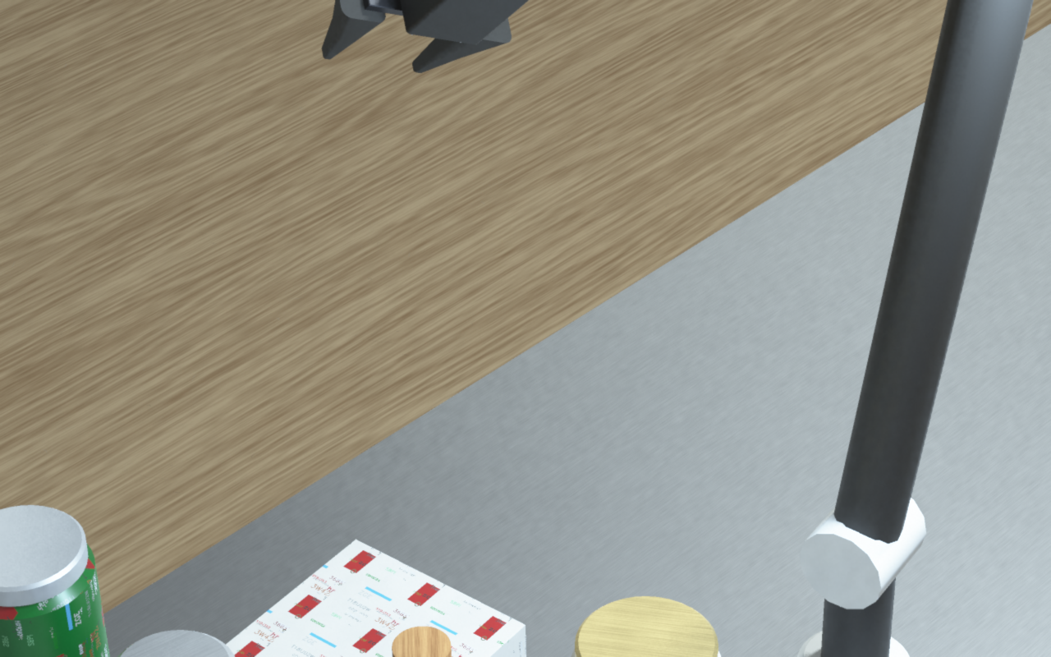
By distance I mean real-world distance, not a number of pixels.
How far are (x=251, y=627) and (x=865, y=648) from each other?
14.72 inches

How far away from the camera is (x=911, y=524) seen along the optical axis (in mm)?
1515

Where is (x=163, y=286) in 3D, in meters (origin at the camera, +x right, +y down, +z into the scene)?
(-0.485, -0.057, 3.472)

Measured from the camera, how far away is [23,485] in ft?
10.28

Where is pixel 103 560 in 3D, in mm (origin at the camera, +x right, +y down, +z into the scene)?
(-492, 270, 3018)

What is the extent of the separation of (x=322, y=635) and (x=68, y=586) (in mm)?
171

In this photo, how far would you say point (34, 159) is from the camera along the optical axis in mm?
3740

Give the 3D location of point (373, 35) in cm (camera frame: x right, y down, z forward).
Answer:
(-23.6, -45.4, 401.6)

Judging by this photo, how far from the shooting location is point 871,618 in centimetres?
153.1

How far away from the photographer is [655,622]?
1.44m

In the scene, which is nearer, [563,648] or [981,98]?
[981,98]

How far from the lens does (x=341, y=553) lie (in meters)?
1.65

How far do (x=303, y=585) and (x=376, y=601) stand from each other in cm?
4.9

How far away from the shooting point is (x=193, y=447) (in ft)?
10.46

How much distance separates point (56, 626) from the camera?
1.49 metres

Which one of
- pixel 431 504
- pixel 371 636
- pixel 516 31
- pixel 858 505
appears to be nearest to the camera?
pixel 858 505

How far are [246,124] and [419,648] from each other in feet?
8.43

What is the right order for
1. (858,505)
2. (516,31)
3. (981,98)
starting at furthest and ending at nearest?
(516,31) → (858,505) → (981,98)

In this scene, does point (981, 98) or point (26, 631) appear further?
point (26, 631)

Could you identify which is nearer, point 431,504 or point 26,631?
point 26,631

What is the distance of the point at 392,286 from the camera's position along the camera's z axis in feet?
11.36

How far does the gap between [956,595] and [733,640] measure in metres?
0.15

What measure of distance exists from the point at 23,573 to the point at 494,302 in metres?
1.97
